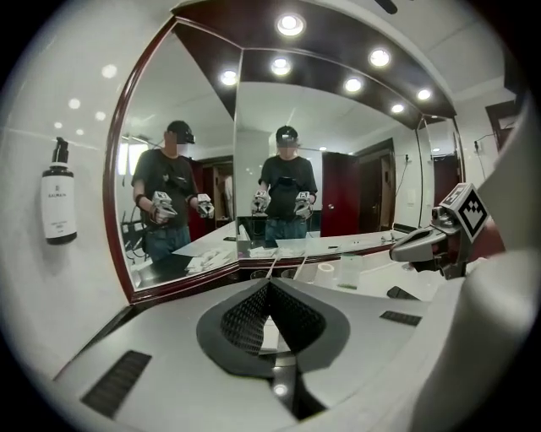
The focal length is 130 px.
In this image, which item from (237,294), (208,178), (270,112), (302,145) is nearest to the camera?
(237,294)

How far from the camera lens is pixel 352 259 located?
45.9 centimetres

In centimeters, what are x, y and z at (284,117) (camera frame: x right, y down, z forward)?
(21.0, -116.1, 132.2)

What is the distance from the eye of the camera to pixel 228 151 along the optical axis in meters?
2.07

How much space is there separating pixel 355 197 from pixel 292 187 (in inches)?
59.84

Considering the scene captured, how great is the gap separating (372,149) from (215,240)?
2.38 meters

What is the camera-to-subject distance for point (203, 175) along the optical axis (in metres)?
2.32

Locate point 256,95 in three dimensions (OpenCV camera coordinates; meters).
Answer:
(-0.101, -1.144, 0.972)

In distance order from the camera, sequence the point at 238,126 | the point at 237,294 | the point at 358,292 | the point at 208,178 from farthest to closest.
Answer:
1. the point at 208,178
2. the point at 238,126
3. the point at 358,292
4. the point at 237,294

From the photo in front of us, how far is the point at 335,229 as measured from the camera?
1959 millimetres

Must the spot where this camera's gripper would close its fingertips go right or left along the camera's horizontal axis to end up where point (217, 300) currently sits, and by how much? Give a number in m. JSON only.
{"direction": "left", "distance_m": 0.038}

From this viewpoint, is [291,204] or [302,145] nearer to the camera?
[291,204]

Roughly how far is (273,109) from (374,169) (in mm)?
2204

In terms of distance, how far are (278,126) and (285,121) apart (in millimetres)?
161

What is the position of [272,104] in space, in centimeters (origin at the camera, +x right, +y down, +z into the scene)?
(5.9, -115.3, 109.8)

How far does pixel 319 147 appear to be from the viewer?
1.90 meters

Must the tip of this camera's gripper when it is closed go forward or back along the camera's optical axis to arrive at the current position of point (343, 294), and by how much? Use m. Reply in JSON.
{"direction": "back", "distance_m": 0.046}

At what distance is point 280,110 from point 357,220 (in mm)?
2071

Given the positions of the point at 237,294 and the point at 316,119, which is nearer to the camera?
the point at 237,294

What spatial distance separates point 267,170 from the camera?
3.653 feet

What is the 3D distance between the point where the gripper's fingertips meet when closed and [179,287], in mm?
376

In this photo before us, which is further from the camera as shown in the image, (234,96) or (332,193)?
(332,193)

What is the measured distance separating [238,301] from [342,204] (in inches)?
88.41

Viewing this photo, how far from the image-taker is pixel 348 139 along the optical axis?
1.62 m

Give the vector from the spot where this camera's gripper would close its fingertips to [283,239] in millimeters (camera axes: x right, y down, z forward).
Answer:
(147, 189, 1066)

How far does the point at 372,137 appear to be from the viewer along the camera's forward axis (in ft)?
4.46

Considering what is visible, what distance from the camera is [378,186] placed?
80.15 inches
